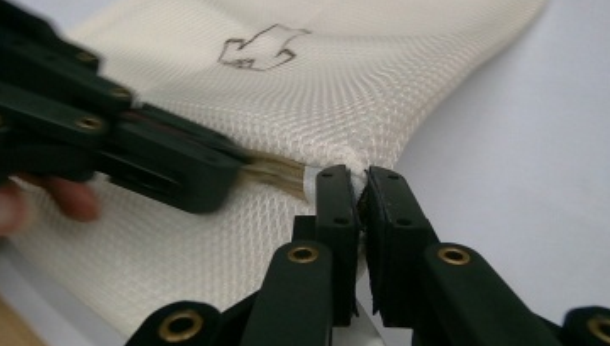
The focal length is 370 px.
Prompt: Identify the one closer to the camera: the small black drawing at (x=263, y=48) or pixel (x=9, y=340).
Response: Pixel (x=9, y=340) is nearer.

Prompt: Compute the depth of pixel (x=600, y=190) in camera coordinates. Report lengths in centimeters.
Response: That's 17.2 centimeters.

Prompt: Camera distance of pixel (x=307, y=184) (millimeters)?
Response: 116 millimeters.

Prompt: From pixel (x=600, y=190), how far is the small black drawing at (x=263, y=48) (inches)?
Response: Roughly 8.7 inches.

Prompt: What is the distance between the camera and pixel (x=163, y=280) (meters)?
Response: The depth is 0.135 meters.

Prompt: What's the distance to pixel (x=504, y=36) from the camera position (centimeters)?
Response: The depth is 24.7 centimeters.

